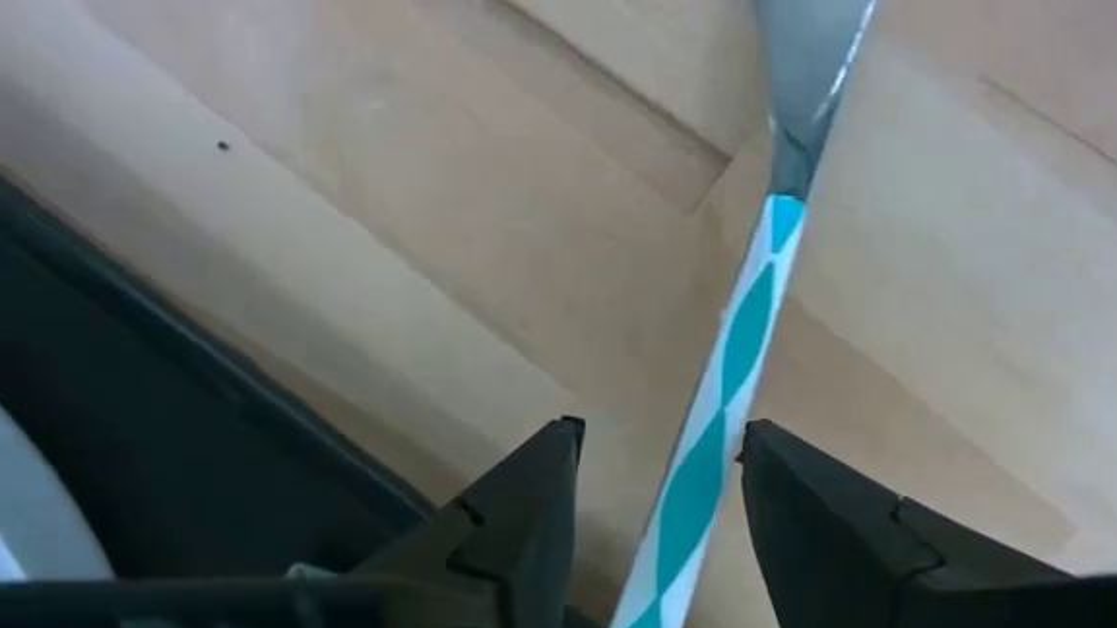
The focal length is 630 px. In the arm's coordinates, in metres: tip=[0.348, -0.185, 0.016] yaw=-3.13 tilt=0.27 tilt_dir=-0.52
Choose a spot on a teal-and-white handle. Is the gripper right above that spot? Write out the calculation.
Teal-and-white handle: pixel (718, 419)
Going straight down, the gripper lands at: (674, 454)
Error right in the image: about 0.007 m
Error up in the image: about 0.009 m
Image right, in the arm's axes = (cos(yaw), sin(yaw)) = (cos(-3.13), sin(-3.13)) = (-1.000, -0.012)
Image up, in the arm's axes = (-sin(yaw), cos(yaw)) = (0.012, -1.000)
Move = error right * image right + error up * image up = 0.007 * (-1.000, -0.012) + 0.009 * (0.012, -1.000) = (-0.007, -0.009) m
Goal = tip + move = (0.348, -0.185) + (-0.007, -0.009) = (0.341, -0.194) m
Length of the move = sqrt((-0.007)^2 + (-0.009)^2) = 0.011 m
Lined up (within 0.02 m)? 0.011 < 0.02, so yes
